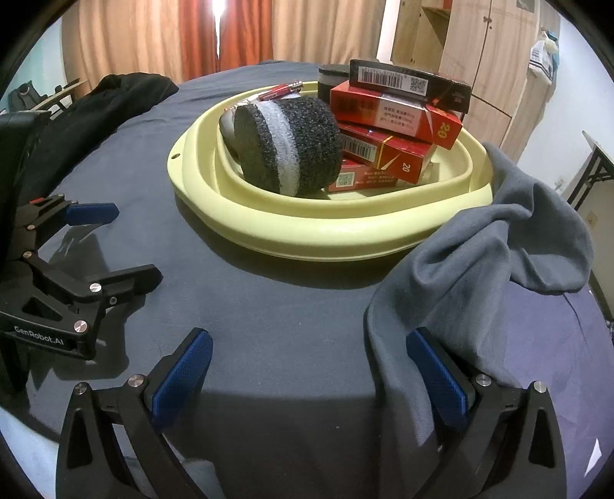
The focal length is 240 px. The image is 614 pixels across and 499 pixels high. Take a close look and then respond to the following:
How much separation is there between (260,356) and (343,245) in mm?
68

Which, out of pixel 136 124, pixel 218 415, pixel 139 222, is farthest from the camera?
pixel 136 124

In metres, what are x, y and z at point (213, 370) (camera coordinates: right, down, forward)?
(-0.050, 0.057, 0.105)

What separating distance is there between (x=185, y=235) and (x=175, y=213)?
0.085 feet

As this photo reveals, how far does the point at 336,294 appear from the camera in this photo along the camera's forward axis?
13.3cm

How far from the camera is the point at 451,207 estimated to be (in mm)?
113

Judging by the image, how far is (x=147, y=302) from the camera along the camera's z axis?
12.3 centimetres

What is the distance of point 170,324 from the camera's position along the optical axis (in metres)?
0.117

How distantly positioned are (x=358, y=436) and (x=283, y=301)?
8.2cm

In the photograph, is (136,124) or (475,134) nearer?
(136,124)

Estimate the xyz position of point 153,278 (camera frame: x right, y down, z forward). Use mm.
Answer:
(-97, 12, 123)

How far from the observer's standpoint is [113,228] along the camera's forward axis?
0.488ft

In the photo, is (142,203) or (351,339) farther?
(142,203)

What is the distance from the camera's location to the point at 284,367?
0.108m

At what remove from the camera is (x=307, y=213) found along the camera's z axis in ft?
0.402

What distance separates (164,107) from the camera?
35.7 centimetres

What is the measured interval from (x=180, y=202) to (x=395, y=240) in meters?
0.160

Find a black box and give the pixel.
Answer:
(410, 82)

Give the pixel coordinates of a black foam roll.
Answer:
(288,144)
